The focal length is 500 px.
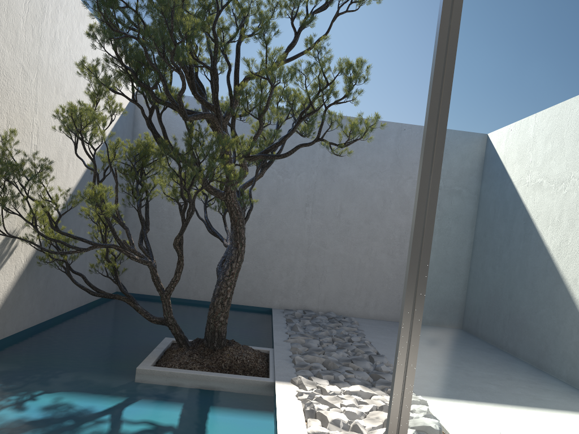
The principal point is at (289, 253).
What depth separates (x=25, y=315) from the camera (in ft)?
14.0

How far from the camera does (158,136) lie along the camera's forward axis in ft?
11.6

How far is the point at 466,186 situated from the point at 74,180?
4682 millimetres

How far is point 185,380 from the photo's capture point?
141 inches

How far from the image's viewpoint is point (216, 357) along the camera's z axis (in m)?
3.86

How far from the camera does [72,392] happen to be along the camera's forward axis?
3093 millimetres

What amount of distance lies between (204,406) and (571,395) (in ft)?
7.93

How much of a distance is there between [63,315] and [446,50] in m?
4.93

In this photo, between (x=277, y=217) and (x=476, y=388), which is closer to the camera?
(x=476, y=388)

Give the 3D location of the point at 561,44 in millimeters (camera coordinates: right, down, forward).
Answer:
(575, -441, 1055)

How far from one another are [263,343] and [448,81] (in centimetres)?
418

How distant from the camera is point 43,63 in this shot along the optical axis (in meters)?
4.07

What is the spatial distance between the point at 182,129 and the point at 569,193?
20.6ft

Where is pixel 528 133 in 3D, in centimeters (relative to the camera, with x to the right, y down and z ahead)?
(51, -25, 106)

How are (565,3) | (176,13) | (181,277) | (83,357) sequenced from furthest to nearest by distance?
(181,277)
(83,357)
(176,13)
(565,3)

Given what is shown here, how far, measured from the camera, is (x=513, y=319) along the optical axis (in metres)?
1.08

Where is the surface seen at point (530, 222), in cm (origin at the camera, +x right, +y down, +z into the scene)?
(52, -7, 107)

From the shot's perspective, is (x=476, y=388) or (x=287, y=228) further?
(x=287, y=228)

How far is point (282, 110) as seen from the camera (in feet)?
14.0

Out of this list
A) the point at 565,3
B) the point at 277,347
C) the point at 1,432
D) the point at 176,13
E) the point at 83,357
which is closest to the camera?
the point at 565,3

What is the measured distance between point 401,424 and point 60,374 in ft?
9.72

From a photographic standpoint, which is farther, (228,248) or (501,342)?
(228,248)

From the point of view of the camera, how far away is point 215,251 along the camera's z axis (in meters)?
6.89
